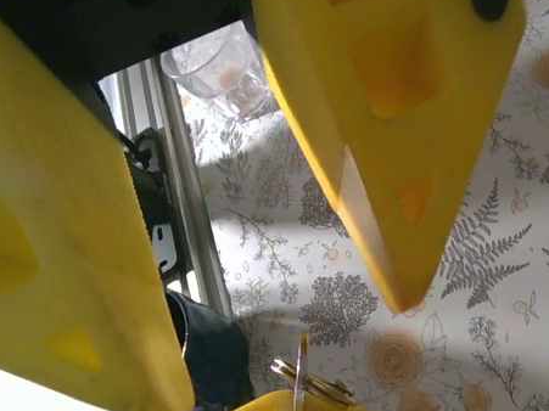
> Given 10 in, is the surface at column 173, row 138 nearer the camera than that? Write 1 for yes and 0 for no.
0
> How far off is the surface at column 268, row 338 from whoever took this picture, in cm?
approx. 38.0 cm
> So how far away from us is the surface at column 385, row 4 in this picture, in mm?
approx. 58 mm
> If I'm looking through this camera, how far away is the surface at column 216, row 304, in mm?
approx. 422 mm
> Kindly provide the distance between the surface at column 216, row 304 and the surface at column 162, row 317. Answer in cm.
approx. 35.4 cm
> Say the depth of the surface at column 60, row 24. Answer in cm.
approx. 9.4 cm
